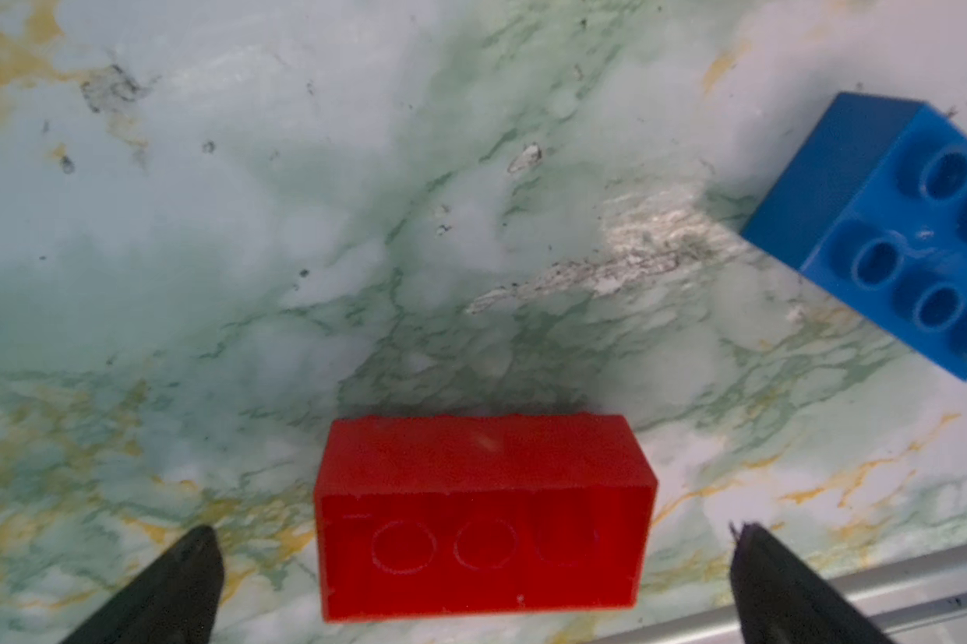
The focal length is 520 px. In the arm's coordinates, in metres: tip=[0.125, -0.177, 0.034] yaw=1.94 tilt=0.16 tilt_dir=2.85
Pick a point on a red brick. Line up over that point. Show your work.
Red brick: at (483, 519)
Going straight down, the gripper lands at: (464, 518)
Offset right in the picture ~ 0.003 m
Offset up in the picture ~ -0.001 m
Picture right, in the arm's axes = (cos(yaw), sin(yaw)) = (cos(1.94), sin(1.94)) = (-0.361, 0.933)
Picture up, in the arm's axes = (-sin(yaw), cos(yaw)) = (-0.933, -0.361)
Move = offset right * picture right + offset up * picture up = 0.003 * (-0.361, 0.933) + (-0.001) * (-0.933, -0.361) = (0.000, 0.003) m
New position = tip + move = (0.125, -0.177) + (0.000, 0.003) = (0.125, -0.174) m
Length of the move = sqrt(0.000**2 + 0.003**2) = 0.003 m
Lined up already (within 0.02 m)? 0.003 < 0.02, so yes
